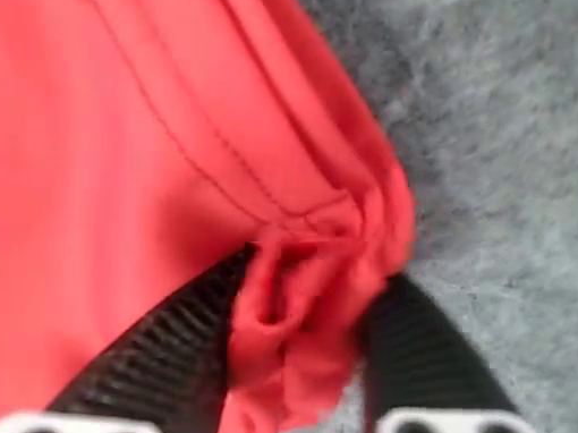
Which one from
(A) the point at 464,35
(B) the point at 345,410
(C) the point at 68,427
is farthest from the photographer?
(B) the point at 345,410

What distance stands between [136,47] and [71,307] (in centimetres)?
6.9

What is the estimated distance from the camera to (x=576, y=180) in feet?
0.360

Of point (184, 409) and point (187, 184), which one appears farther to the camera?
point (187, 184)

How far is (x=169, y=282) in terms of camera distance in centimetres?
12.8

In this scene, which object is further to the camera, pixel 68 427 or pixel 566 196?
pixel 566 196

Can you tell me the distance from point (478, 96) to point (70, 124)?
0.090 meters

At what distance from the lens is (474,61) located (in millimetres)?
104

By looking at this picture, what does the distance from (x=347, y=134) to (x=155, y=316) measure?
0.054m

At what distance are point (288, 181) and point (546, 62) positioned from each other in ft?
0.189

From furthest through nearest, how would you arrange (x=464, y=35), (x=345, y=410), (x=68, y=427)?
(x=345, y=410), (x=464, y=35), (x=68, y=427)

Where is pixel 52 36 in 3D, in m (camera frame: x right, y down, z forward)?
(-0.051, -0.039, 0.111)

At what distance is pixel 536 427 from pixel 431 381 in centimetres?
6.5

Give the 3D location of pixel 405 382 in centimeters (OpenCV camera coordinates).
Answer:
(2.0, 2.8, 8.9)

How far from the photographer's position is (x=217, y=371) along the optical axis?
0.104m

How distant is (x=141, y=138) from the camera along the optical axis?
0.378ft

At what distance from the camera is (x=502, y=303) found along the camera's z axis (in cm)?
12.3

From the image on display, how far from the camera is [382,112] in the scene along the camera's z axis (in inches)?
4.32

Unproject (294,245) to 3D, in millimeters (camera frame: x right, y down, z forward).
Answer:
(1, 7, 117)

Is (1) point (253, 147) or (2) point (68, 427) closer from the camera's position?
(2) point (68, 427)

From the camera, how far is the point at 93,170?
121 mm

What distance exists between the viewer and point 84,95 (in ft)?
0.377

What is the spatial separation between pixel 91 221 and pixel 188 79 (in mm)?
43
